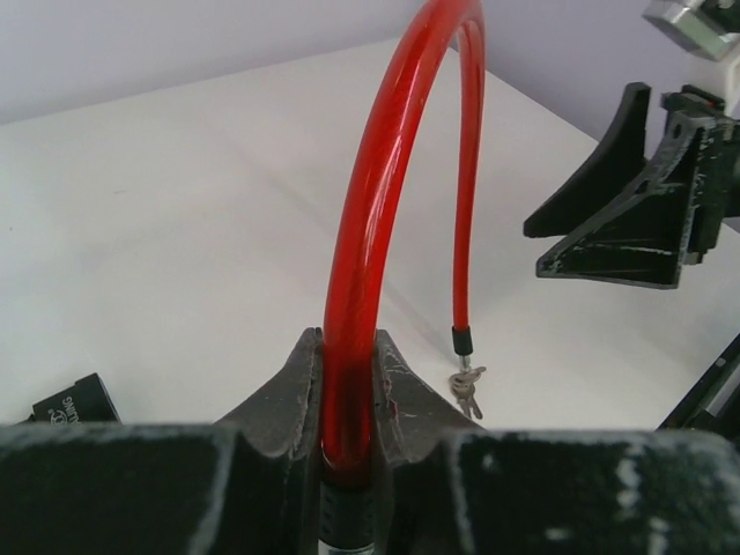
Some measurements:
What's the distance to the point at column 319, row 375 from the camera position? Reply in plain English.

The camera's distance to the point at column 319, row 375 comes out to 10.6 cm.

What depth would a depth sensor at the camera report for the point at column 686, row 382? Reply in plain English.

The scene depth at the point at column 686, row 382 is 50.1 cm.

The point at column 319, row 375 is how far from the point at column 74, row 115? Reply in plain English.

Measured point to point, the point at column 74, row 115 and the point at column 319, row 375 are 65.3 cm apart.

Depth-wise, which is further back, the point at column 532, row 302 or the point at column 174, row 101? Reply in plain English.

Ranking the point at column 532, row 302 and the point at column 174, row 101 by depth, the farther comes out as the point at column 174, row 101.

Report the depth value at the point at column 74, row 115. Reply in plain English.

The distance from the camera to the point at column 74, row 115 is 60.4 cm.

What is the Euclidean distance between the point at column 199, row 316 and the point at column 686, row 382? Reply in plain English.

Going straight from the point at column 199, row 316 to the point at column 686, row 382 covers 47.9 cm.

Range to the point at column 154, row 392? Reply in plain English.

The z-distance from the camera to the point at column 154, row 392 is 39.4 cm.

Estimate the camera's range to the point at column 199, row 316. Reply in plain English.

Measured from the camera, the point at column 199, row 316 is 44.8 cm away.

